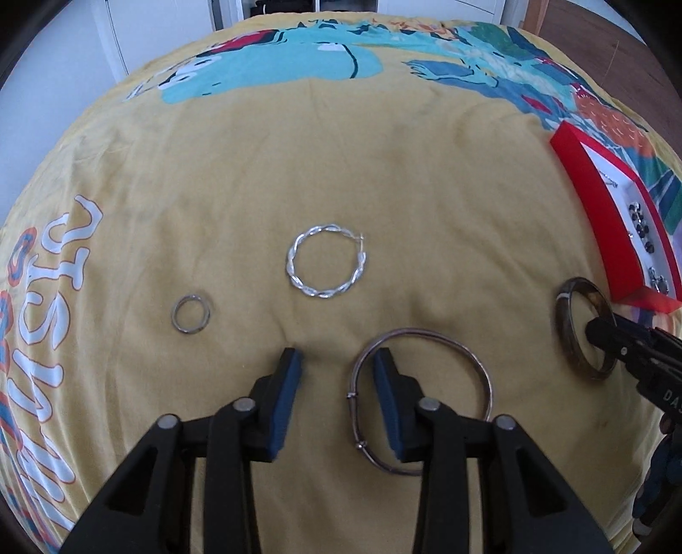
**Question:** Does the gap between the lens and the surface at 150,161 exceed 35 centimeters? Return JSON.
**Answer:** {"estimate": false}

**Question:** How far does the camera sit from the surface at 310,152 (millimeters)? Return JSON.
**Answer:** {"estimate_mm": 159}

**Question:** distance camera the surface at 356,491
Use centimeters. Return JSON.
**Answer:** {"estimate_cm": 8.4}

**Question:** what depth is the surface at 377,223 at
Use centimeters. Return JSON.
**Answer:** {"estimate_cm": 13.7}

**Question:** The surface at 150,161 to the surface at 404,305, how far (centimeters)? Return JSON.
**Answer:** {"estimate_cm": 23.3}

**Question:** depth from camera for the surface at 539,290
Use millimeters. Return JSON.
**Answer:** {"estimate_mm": 123}

